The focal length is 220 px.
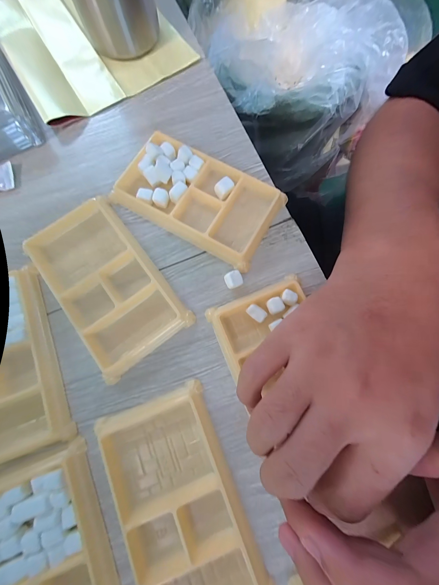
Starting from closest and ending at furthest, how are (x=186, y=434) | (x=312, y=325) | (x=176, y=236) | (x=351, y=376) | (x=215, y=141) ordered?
(x=351, y=376) < (x=312, y=325) < (x=186, y=434) < (x=176, y=236) < (x=215, y=141)

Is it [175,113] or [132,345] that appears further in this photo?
[175,113]

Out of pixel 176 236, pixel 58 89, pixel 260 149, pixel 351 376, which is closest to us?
pixel 351 376

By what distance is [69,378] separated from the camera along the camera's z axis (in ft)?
0.547

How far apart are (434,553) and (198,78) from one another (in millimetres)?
367

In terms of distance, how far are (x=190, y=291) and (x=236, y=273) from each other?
0.134 ft

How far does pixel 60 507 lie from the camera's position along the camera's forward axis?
0.456 feet

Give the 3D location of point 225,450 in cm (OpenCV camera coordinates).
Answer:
(0.4, 11.2, 15.6)

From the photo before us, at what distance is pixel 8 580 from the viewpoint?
13.1 centimetres

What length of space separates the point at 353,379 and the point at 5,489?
22.0 cm

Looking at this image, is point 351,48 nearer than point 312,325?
No

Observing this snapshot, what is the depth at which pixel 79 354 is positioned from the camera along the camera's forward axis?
170mm

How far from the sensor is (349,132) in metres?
0.479

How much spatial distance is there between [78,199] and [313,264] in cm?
21.5

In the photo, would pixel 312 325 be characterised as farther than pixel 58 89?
No

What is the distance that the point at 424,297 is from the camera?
117 millimetres

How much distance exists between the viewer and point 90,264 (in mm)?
185

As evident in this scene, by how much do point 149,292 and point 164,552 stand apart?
0.171 metres

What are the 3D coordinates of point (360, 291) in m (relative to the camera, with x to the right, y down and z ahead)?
(0.079, -0.001, 0.124)

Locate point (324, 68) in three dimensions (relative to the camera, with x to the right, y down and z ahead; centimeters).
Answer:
(19.5, -41.7, 41.0)

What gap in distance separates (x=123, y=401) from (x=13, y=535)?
0.094 m

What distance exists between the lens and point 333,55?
1.331 feet

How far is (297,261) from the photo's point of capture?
7.29 inches
